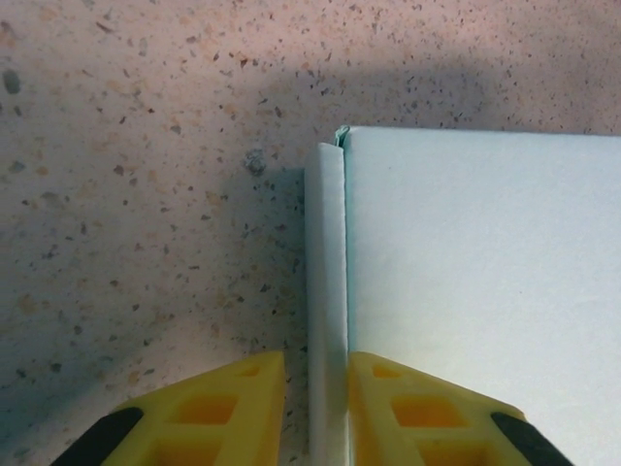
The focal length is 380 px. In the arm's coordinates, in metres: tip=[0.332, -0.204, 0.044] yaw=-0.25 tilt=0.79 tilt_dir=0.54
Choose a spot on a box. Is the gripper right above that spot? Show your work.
Box: at (486, 290)
Where the gripper would land: (310, 369)
Error right in the picture ~ 0.055 m
Error up in the picture ~ 0.017 m
Picture right, in the arm's axes = (cos(yaw), sin(yaw)) = (cos(-0.25), sin(-0.25)) = (0.969, -0.247)
Picture up, in the arm's axes = (-sin(yaw), cos(yaw)) = (0.247, 0.969)
Move = error right * picture right + error up * picture up = 0.055 * (0.969, -0.247) + 0.017 * (0.247, 0.969) = (0.057, 0.003) m
Target = tip + move = (0.332, -0.204) + (0.057, 0.003) = (0.389, -0.201) m
Length of the move = sqrt(0.057**2 + 0.003**2) = 0.057 m
Lined up (within 0.02 m)? 0.057 >= 0.02, so no
